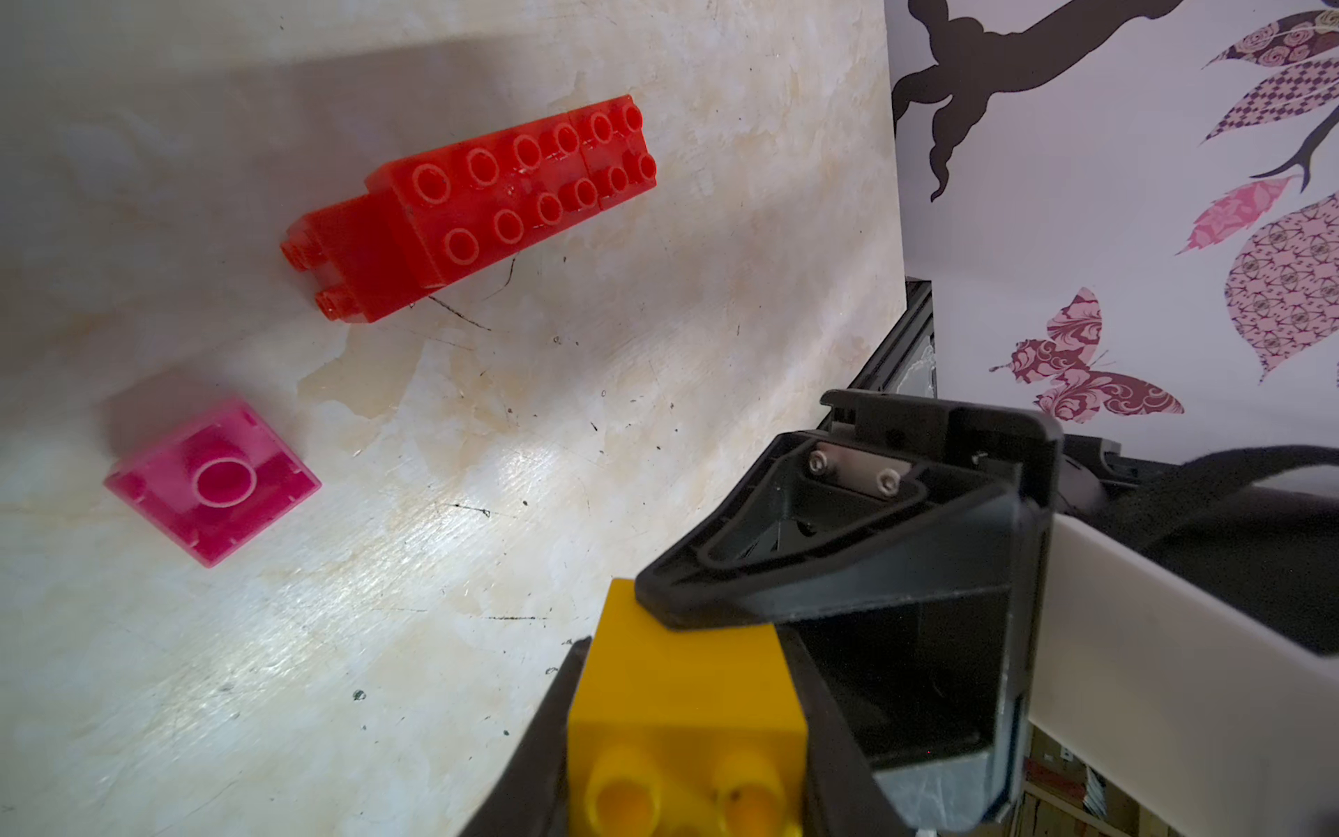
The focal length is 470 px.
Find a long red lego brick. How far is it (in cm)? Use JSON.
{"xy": [453, 207], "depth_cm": 13.7}
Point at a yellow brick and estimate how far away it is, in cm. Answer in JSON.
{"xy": [685, 719], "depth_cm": 6.5}
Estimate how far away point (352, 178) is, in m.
0.164
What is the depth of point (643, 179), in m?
0.180
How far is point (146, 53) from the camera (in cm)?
12.8
